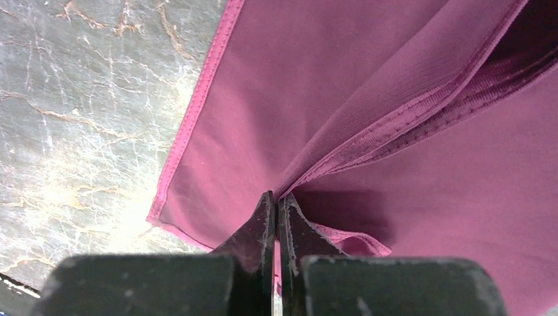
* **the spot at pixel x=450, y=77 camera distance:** 5.4 in
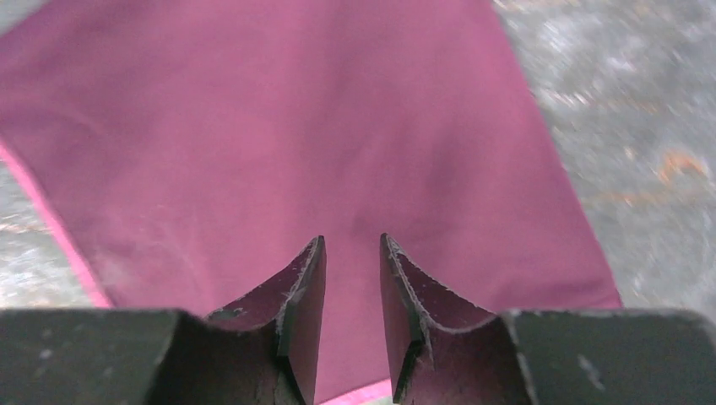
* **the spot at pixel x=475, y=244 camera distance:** 6.9 in
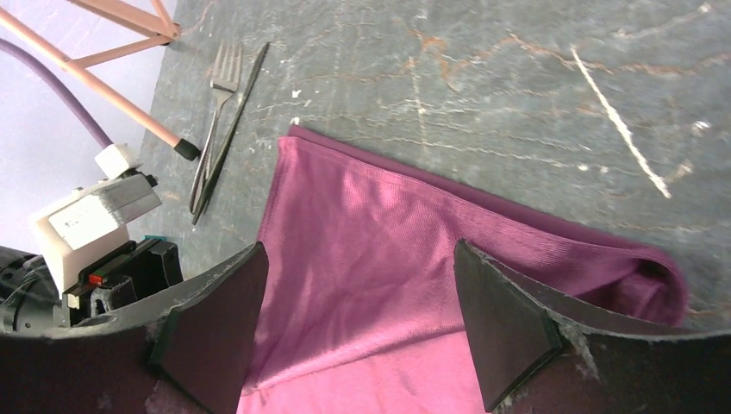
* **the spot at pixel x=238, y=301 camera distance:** 4.5 in
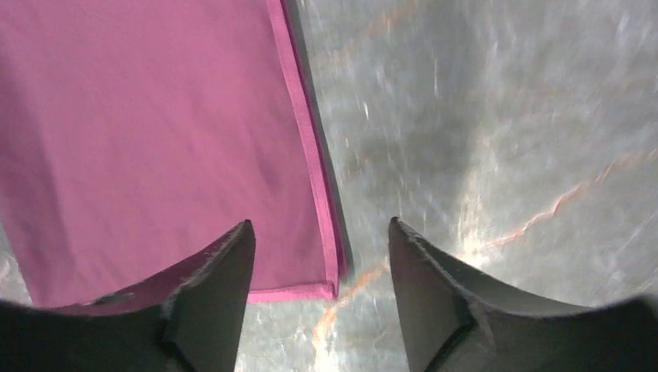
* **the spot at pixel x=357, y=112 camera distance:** 7.7 in
